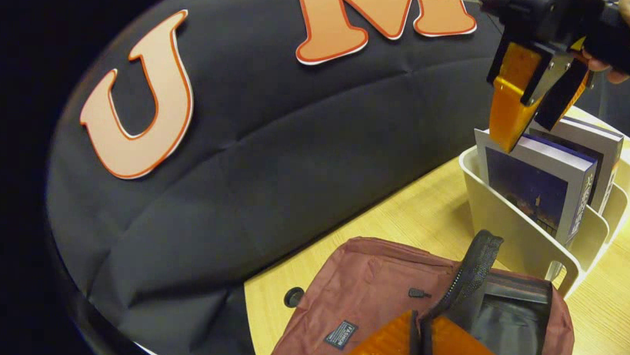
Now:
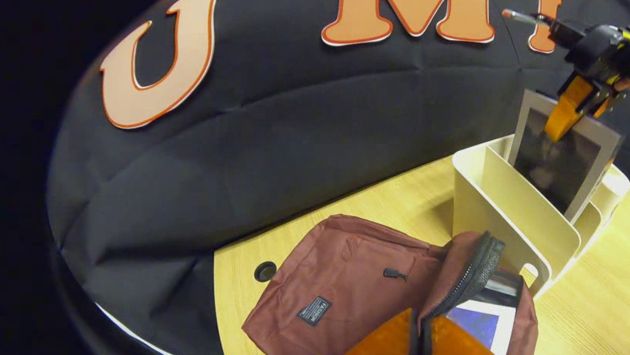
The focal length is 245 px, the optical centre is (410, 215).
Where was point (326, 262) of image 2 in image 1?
[349, 286]
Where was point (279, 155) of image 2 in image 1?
[286, 182]
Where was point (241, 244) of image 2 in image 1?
[269, 273]
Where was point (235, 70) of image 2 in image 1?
[221, 107]
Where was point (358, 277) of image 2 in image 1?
[382, 299]
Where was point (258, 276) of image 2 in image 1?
[288, 303]
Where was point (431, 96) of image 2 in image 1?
[426, 98]
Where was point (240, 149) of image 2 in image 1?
[246, 182]
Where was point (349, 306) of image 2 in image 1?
[377, 324]
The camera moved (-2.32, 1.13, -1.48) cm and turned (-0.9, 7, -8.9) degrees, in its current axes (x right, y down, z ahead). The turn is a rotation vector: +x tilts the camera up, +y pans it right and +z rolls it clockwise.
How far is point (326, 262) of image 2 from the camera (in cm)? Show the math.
In image 1: (349, 286)
Lens distortion: too large to triangulate
Depth by eye: about 35.1 cm
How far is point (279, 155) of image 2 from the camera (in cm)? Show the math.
In image 1: (286, 182)
Lens distortion: too large to triangulate
Depth by eye: about 39.7 cm
